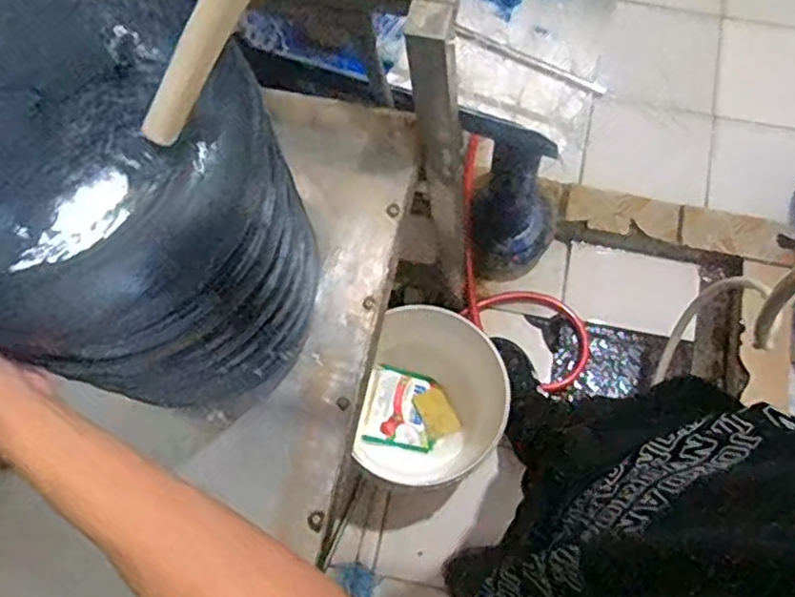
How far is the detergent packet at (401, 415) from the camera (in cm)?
143.5
